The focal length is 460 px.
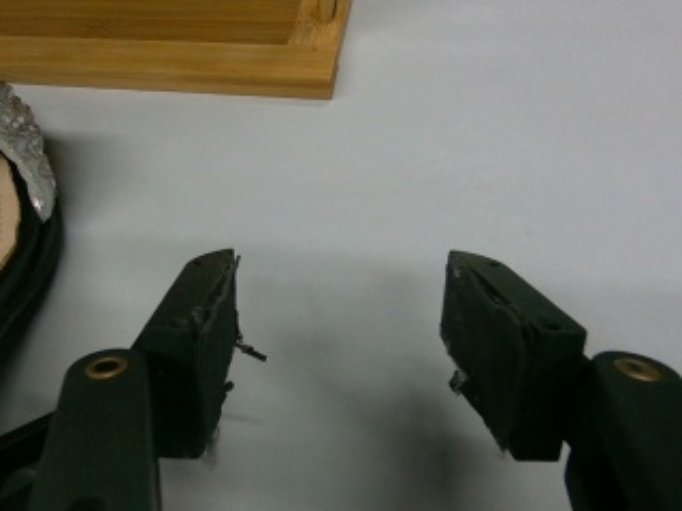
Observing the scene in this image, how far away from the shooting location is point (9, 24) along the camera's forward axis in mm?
205

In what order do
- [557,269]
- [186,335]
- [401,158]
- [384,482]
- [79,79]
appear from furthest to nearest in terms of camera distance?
1. [79,79]
2. [401,158]
3. [557,269]
4. [384,482]
5. [186,335]

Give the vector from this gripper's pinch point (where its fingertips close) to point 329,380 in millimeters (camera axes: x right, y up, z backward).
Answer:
(-2, -27, -11)

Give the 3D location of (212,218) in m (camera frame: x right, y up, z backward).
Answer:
(-0.043, 0.012, -0.151)

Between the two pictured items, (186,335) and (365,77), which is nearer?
(186,335)

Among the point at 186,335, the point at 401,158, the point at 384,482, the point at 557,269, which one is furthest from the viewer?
the point at 401,158

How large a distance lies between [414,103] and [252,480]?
0.138 meters

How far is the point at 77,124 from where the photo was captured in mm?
175

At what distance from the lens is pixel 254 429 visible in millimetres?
117

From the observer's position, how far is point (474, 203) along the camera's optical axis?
15.2 cm

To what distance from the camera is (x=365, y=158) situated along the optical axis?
0.535 ft

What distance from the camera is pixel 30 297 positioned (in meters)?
0.125

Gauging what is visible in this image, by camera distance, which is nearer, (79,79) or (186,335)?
(186,335)

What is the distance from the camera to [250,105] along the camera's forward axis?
0.584 feet

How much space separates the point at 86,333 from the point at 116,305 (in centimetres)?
1.1

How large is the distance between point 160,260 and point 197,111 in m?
0.068

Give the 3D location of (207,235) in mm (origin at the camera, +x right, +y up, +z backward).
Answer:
(-43, 7, -148)

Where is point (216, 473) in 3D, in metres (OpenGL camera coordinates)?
(-0.031, -0.054, -0.111)

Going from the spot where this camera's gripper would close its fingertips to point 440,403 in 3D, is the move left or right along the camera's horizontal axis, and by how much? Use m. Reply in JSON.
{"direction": "right", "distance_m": 0.026}

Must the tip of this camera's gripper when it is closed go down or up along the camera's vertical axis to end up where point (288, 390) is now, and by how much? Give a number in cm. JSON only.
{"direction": "down", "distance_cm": 2.9}

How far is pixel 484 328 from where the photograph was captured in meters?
0.082

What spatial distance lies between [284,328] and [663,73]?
169mm

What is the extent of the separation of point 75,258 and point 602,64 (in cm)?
20.4

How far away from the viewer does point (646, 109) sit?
6.79 inches

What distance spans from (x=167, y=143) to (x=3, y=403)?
0.330ft

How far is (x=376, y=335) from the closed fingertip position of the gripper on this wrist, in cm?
2.6

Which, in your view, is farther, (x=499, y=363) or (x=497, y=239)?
(x=497, y=239)
